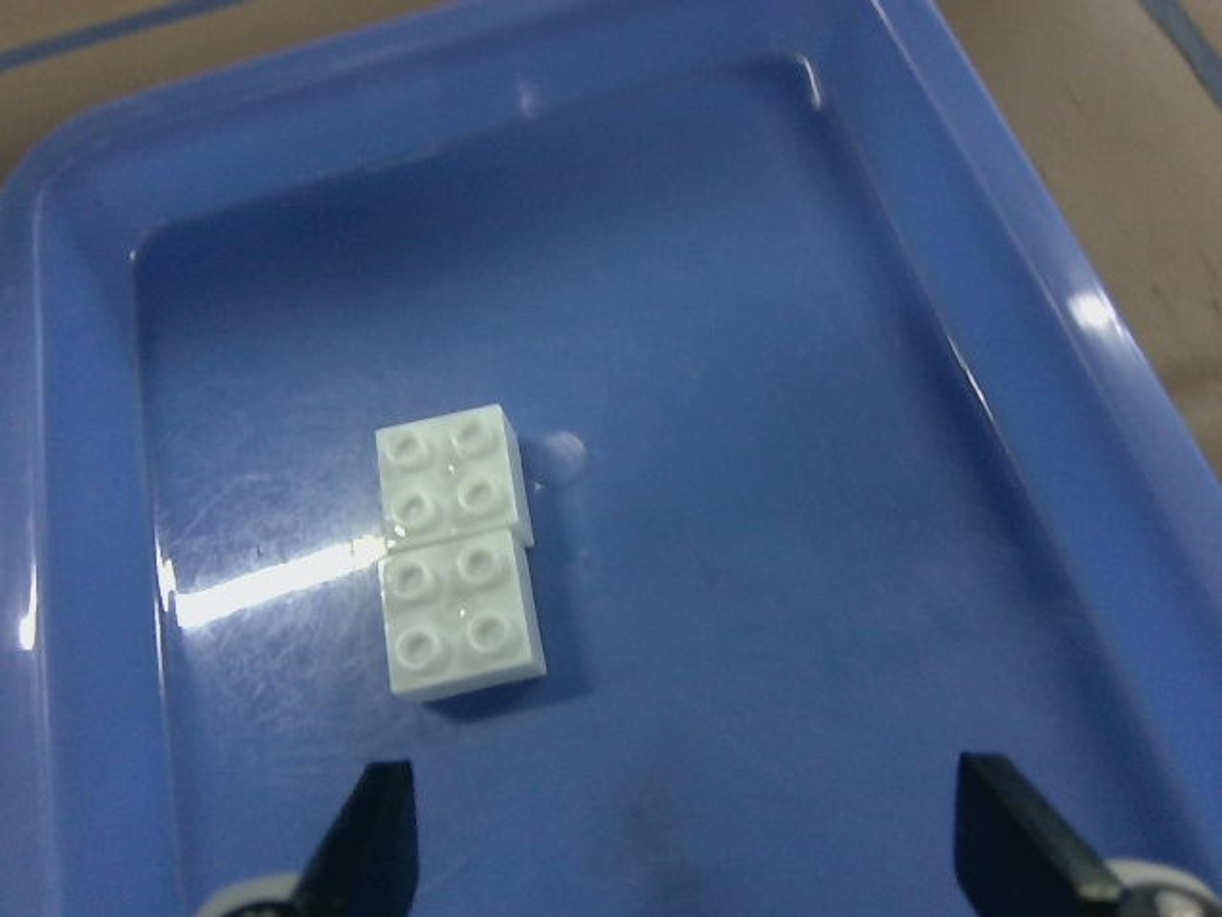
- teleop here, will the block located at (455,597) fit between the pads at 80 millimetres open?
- yes
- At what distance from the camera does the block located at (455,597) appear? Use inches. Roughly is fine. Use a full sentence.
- The block located at (455,597) sits 8 inches from the camera.
